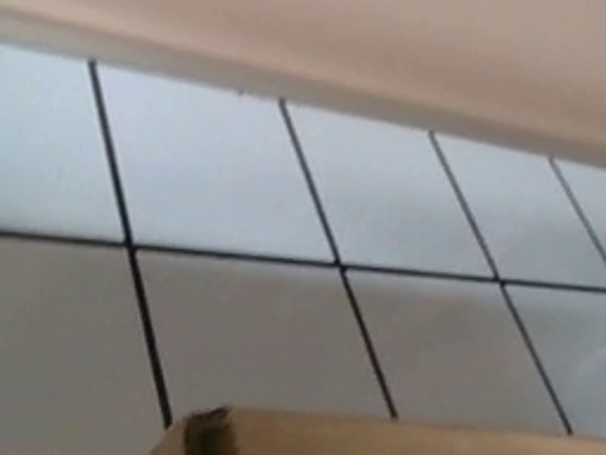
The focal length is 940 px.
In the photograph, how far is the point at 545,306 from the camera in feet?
1.560

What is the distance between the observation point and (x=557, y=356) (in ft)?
1.488

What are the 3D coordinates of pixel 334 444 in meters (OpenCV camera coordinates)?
(0.004, 0.029, 0.128)

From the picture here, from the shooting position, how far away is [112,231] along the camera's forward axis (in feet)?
1.152

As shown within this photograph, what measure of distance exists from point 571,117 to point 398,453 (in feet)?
1.697

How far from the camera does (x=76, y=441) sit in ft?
0.956

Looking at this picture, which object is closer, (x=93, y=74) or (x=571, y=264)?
(x=93, y=74)

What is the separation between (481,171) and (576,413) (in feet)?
0.483

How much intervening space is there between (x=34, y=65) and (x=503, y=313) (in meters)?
0.243

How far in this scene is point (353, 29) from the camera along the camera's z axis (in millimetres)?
492

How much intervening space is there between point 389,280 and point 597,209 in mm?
205

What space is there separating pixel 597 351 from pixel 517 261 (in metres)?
0.059

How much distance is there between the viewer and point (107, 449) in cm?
29.6

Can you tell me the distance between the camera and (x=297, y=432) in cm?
12.6

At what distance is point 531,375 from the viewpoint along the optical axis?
0.434 metres

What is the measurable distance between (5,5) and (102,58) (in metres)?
0.047

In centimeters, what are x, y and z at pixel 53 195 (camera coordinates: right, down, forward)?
(-9.3, -1.2, 34.6)

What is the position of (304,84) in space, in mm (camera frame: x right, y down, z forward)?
(1, -74, 483)

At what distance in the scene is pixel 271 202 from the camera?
411 millimetres
